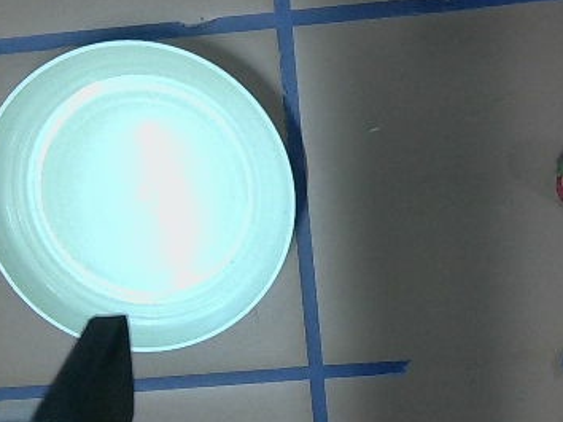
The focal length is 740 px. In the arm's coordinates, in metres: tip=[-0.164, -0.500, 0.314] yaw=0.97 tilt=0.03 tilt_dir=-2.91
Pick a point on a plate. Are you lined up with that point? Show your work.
Plate: at (135, 180)
Where the gripper would land: (339, 124)
Offset right in the image ≈ -0.128 m
Offset up in the image ≈ -0.034 m
Image right, in the arm's axes = (cos(yaw), sin(yaw)) = (cos(0.97), sin(0.97)) = (0.565, 0.825)
Image up, in the arm's axes = (-sin(yaw), cos(yaw)) = (-0.825, 0.565)
Move = offset right × image right + offset up × image up = -0.128 × (0.565, 0.825) + (-0.034) × (-0.825, 0.565) = (-0.044, -0.125) m
New position = tip + move = (-0.164, -0.500) + (-0.044, -0.125) = (-0.208, -0.625) m
Distance to move = √((-0.044)² + (-0.125)²) = 0.133 m
Lined up (within 0.02 m)? 0.133 ≥ 0.02, so no
